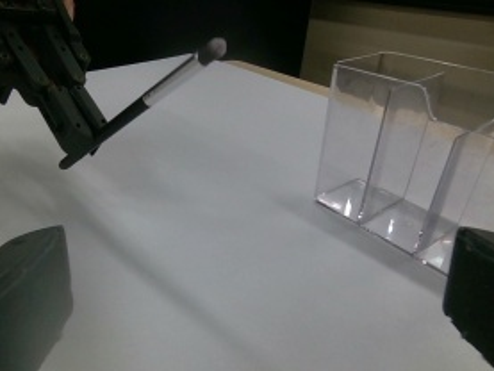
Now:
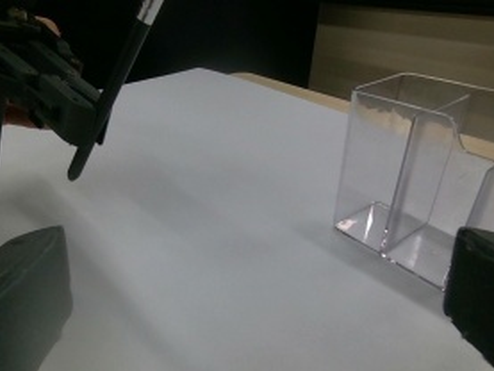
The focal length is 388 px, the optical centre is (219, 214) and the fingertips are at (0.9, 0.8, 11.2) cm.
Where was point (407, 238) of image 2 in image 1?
[384, 211]
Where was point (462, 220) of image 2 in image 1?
[433, 191]
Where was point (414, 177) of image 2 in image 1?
[390, 148]
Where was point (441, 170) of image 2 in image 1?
[414, 140]
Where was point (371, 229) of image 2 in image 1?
[351, 203]
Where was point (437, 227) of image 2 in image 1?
[413, 202]
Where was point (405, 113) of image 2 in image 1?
[381, 87]
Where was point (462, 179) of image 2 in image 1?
[433, 147]
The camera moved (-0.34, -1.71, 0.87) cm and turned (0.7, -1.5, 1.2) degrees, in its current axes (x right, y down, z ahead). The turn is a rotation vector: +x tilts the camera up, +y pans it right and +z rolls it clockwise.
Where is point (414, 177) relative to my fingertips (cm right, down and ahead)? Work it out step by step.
In image 1: (390, 148)
Lens distortion: small
Without the rotation = (390, 148) rotated by (-0.7, 1.5, -1.2) degrees = (401, 148)
Disparity in y = 148 - 177 = -29 px
Pixels from centre = 148 - 214 = -66 px
Depth = (focal length * move down - pixels from centre * move ahead) / disparity = (388 * (-1.71) - (-66) * 0.87) / (-29) = (-663.48 - (-57.42)) / (-29) = -606.06 / (-29) = 20.9 cm
Right of the camera = (x - centre x) * depth / focal length = (414 - 219) * 20.9 / 388 = 10.5 cm
Down from the camera = (y - centre y) * depth / focal length = (177 - 214) * 20.9 / 388 = -2.0 cm
Offset = (right, down, depth) - fingertips = (10.5, -2.0, 20.9) - (0.9, 0.8, 11.2) = (9.6, -2.8, 9.7) cm
If I closed now, would that point be between the fingertips? no
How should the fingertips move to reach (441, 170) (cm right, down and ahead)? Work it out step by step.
In image 1: (414, 140)
Lens distortion: small
Without the rotation = (414, 140) rotated by (-0.7, 1.5, -1.2) degrees = (425, 140)
Disparity in y = 140 - 170 = -30 px
Pixels from centre = 140 - 214 = -74 px
Depth = (focal length * move down - pixels from centre * move ahead) / disparity = (388 * (-1.71) - (-74) * 0.87) / (-30) = (-663.48 - (-64.38)) / (-30) = -599.1 / (-30) = 20.0 cm
Right of the camera = (x - centre x) * depth / focal length = (441 - 219) * 20.0 / 388 = 11.4 cm
Down from the camera = (y - centre y) * depth / focal length = (170 - 214) * 20.0 / 388 = -2.3 cm
Offset = (right, down, depth) - fingertips = (11.4, -2.3, 20.0) - (0.9, 0.8, 11.2) = (10.5, -3.1, 8.8) cm
If I closed now, would that point be between the fingertips? no
